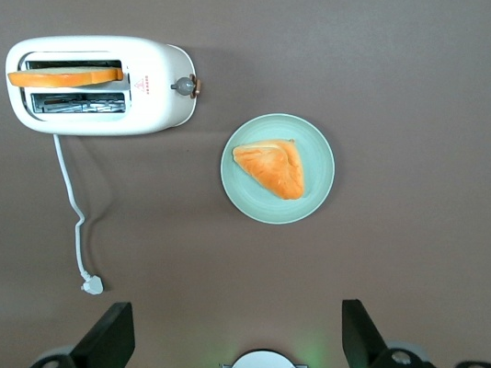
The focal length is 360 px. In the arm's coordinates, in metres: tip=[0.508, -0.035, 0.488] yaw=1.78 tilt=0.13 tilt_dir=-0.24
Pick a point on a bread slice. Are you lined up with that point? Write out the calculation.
Bread slice: pixel (272, 161)
Where the gripper would land: (274, 138)
Offset right in the image ≈ -0.002 m
Offset up in the image ≈ -0.034 m
Image right, in the arm's axes = (cos(yaw), sin(yaw)) = (cos(1.78), sin(1.78)) = (-0.208, 0.978)
Image up, in the arm's axes = (-sin(yaw), cos(yaw)) = (-0.978, -0.208)
Move = offset right × image right + offset up × image up = -0.002 × (-0.208, 0.978) + (-0.034) × (-0.978, -0.208) = (0.034, 0.005) m
Target = tip + move = (0.508, -0.035) + (0.034, 0.005) = (0.542, -0.030) m
Length of the move = √(0.034² + 0.005²) = 0.034 m
Lined up (within 0.02 m)? 0.034 ≥ 0.02, so no
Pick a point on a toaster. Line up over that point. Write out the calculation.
Toaster: pixel (150, 96)
Where the gripper would land: (274, 138)
Offset right in the image ≈ -0.156 m
Offset up in the image ≈ 0.079 m
Image right, in the arm's axes = (cos(yaw), sin(yaw)) = (cos(1.78), sin(1.78)) = (-0.208, 0.978)
Image up, in the arm's axes = (-sin(yaw), cos(yaw)) = (-0.978, -0.208)
Move = offset right × image right + offset up × image up = -0.156 × (-0.208, 0.978) + 0.079 × (-0.978, -0.208) = (-0.045, -0.169) m
Target = tip + move = (0.508, -0.035) + (-0.045, -0.169) = (0.463, -0.204) m
Length of the move = √((-0.045)² + (-0.169)²) = 0.175 m
Already lined up (within 0.02 m)? 0.175 ≥ 0.02, so no
